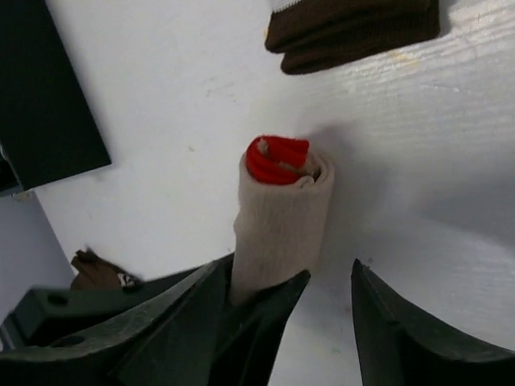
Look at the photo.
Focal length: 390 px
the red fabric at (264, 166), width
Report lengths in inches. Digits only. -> 0.9
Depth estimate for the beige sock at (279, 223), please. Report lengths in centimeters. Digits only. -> 16.6
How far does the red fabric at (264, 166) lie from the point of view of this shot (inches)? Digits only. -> 6.3
